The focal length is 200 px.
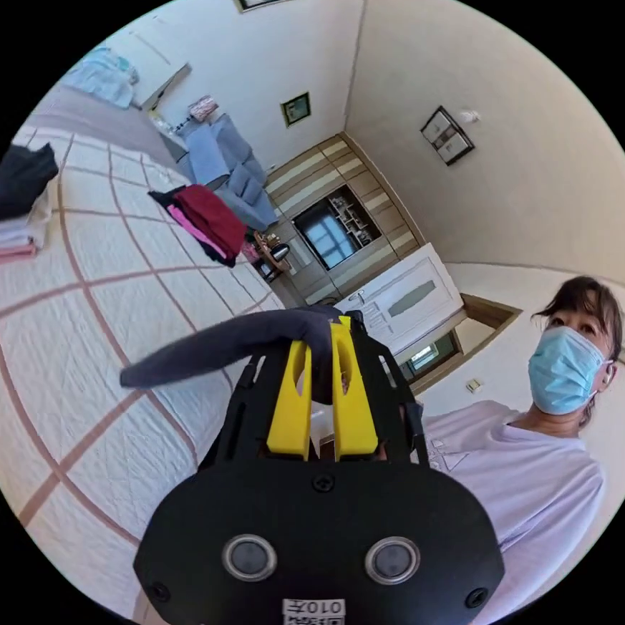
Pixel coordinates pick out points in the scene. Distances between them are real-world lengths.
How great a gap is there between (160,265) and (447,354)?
13.122 ft

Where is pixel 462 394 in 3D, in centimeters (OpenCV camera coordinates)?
(99.0, 52.1, 102.7)

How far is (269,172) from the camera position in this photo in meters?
3.367

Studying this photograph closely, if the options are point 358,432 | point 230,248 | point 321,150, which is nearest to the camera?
point 358,432

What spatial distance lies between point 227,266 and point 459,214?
299.1 cm

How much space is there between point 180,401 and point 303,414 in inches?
11.69

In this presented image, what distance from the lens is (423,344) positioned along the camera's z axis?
218.8 cm

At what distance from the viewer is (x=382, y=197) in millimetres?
3398

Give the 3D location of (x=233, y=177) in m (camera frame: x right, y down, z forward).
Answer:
(-1.036, -1.803, 2.226)

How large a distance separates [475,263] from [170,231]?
11.406 feet

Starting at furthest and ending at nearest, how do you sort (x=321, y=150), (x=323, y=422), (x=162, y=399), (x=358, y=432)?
(x=321, y=150)
(x=323, y=422)
(x=162, y=399)
(x=358, y=432)

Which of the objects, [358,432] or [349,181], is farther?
[349,181]

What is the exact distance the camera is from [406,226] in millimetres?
3459

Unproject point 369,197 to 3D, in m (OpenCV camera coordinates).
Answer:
(1.080, -2.218, 3.423)

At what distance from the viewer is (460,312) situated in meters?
2.053

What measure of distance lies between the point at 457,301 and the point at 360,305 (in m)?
1.187

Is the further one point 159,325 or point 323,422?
point 323,422

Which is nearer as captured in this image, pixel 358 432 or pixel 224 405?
pixel 358 432

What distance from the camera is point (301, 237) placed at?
3.657 m

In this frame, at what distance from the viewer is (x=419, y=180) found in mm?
2451

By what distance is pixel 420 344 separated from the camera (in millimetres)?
2190

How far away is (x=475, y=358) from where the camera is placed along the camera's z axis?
1211 millimetres

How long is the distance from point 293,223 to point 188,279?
355.9 centimetres
